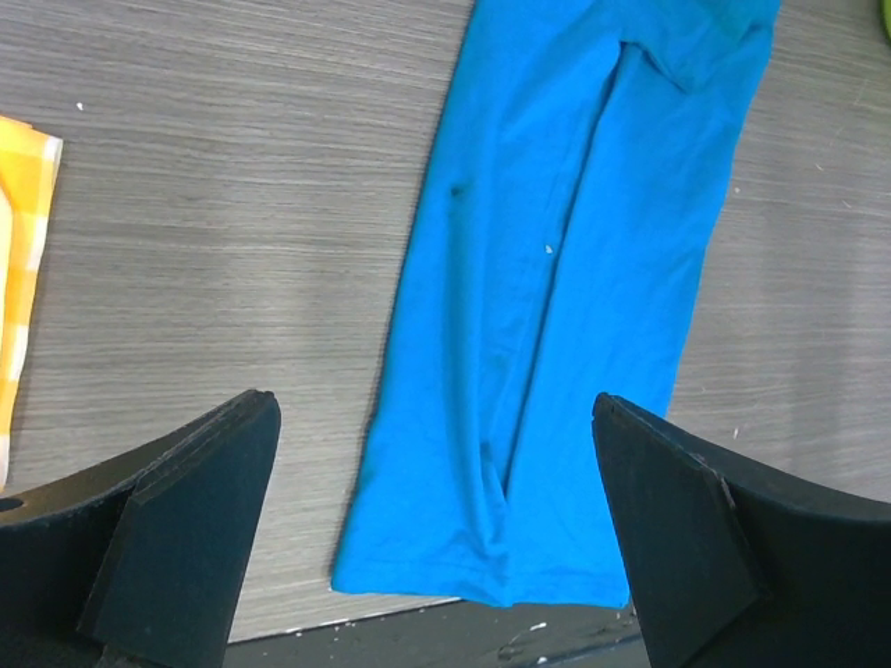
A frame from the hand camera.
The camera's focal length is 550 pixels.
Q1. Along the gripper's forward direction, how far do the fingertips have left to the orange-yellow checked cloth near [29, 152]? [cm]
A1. 14.2

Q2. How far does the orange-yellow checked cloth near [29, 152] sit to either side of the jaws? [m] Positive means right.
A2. -0.185

